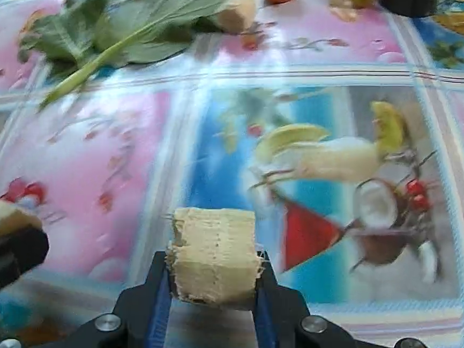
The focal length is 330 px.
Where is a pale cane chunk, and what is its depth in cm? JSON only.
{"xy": [213, 260], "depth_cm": 9.6}
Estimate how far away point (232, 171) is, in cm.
15.6
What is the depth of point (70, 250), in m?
0.153
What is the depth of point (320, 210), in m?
0.135
